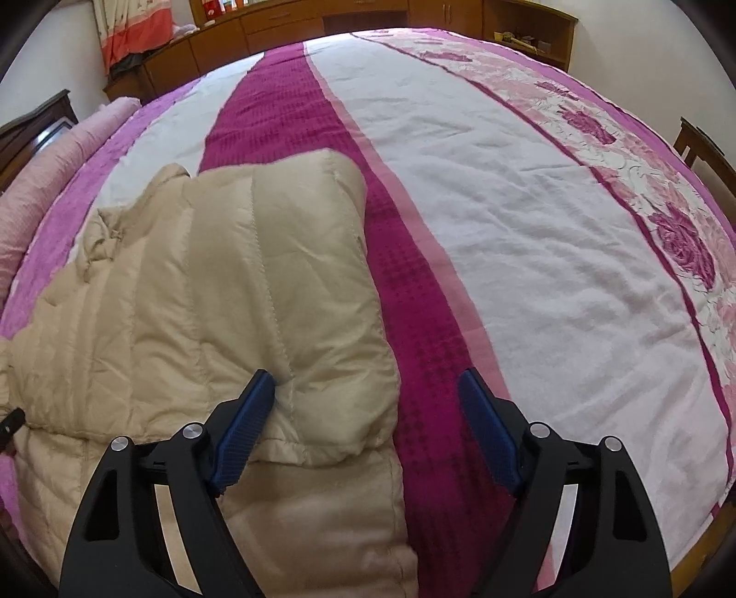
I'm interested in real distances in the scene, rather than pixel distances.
Please determine how far apart point 221,295 and point 228,257 are.
=> 1.9 cm
camera to point 228,257 distance pls
a: 25.6 cm
b: 12.5 cm
c: 8.7 cm
d: 17.9 cm
=> b
Is point 137,267 in excess of 6 cm from the lens?
a: Yes
b: No
=> a
Which of these is closer to the viewer: point 257,408 or point 147,194?
a: point 147,194
b: point 257,408
=> b
